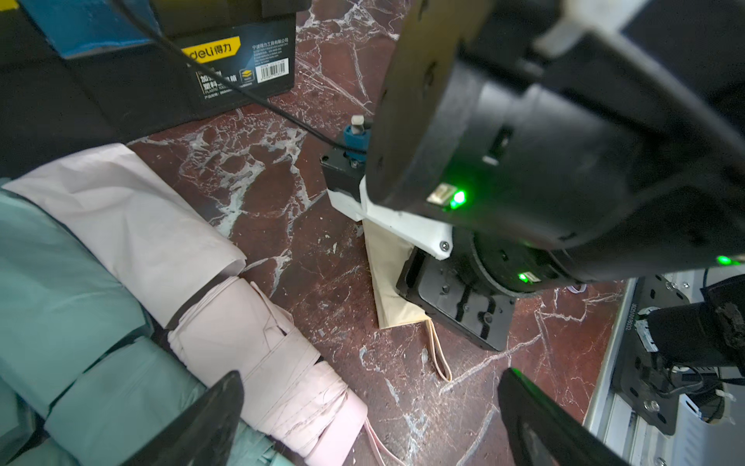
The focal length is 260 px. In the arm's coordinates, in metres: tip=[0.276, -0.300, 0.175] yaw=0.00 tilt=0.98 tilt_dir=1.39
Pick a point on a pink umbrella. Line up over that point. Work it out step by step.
Pink umbrella: at (262, 342)
Going straight down, the gripper lands at: (329, 379)
Offset right in the picture ~ -0.053 m
Offset up in the picture ~ 0.022 m
Picture right, in the arm's axes = (cos(yaw), sin(yaw)) = (cos(0.00), sin(0.00)) = (1.000, 0.000)
Picture up, in the arm's axes = (-sin(yaw), cos(yaw)) = (0.000, 1.000)
Move = offset right * picture right + offset up * picture up = -0.053 * (1.000, 0.000) + 0.022 * (0.000, 1.000) = (-0.053, 0.022) m
Target = tip + move = (0.276, -0.300) + (-0.053, 0.022) = (0.223, -0.278) m
Distance to move = sqrt((-0.053)**2 + 0.022**2) = 0.057 m
Lined up before moving (within 0.02 m)? 0.057 >= 0.02, so no
